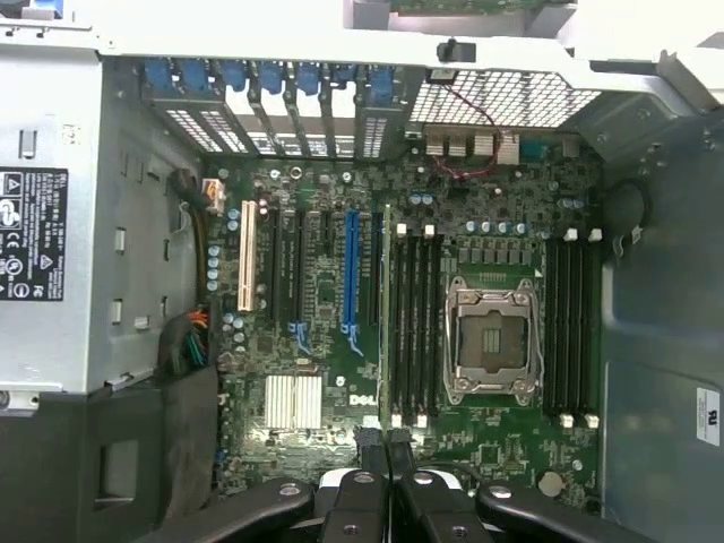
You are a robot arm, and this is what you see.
Prompt: What's the camera's distance to the point at x=329, y=189 in cm? Leave out the unit.
Response: 36.3

Prompt: Report the depth value at the point at x=324, y=207. I need it in cm. Leave out the unit.
Response: 36.2

Prompt: the point at x=368, y=511 further than 4 centimetres from cam
Response: Yep

Prompt: Range to the point at x=333, y=413 in cm? Leave out the unit.
Response: 35.6

Prompt: Find the distance between the point at x=151, y=253 and the camera. I need it in cm. Leave out the unit.
Response: 27.6

Prompt: What's the z-distance of the point at x=551, y=425 from the camera in cm? Leave out the unit.
Response: 35.9

Prompt: Could you check if the point at x=546, y=456 is closer to the camera than 20 centimetres?
Response: Nope

